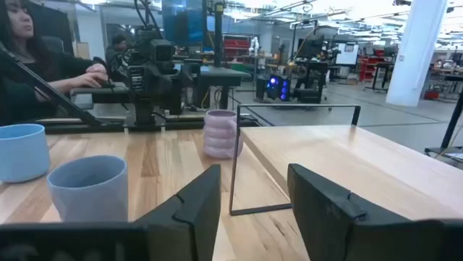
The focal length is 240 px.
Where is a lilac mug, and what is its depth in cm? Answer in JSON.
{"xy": [221, 118], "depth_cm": 53.5}
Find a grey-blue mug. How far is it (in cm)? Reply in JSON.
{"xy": [97, 194], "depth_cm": 27.0}
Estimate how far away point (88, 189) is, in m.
0.263
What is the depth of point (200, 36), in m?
0.978
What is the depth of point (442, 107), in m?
5.162
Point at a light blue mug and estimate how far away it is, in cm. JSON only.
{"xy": [24, 154], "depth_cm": 41.5}
